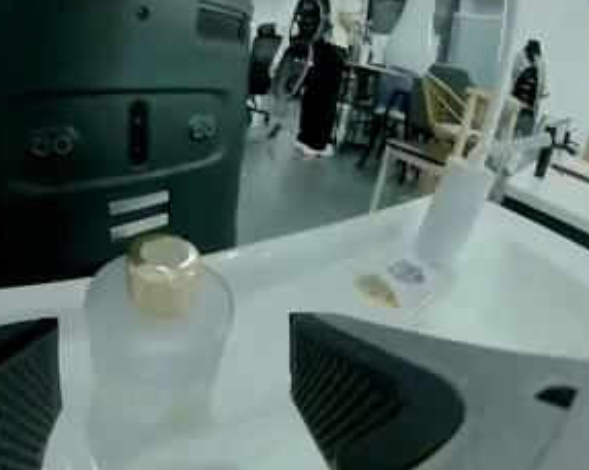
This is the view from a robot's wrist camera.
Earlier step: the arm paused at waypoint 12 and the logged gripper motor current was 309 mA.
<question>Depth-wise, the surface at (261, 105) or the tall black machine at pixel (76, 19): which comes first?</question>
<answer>the tall black machine at pixel (76, 19)</answer>
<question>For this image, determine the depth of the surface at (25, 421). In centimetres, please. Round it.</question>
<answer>6 cm</answer>
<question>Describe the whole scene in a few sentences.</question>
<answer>Two dark, textured gripper fingers are on either side of a frosted bottle with a gold cap, on a glossy white surface. A large dark machine stands behind it, and a white cylindrical holder is to the right. In the background is a room with chairs, tables and people standing.</answer>
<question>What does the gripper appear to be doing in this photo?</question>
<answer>Reaching to grasp a bottle</answer>
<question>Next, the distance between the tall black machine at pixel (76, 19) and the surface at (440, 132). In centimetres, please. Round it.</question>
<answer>171 cm</answer>
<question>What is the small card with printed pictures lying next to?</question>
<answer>It is lying next to the base of a white, cylindrical holder.</answer>
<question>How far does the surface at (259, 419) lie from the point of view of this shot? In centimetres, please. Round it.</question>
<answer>16 cm</answer>
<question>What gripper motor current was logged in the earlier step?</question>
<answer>The logged gripper motor current was 309 mA.</answer>
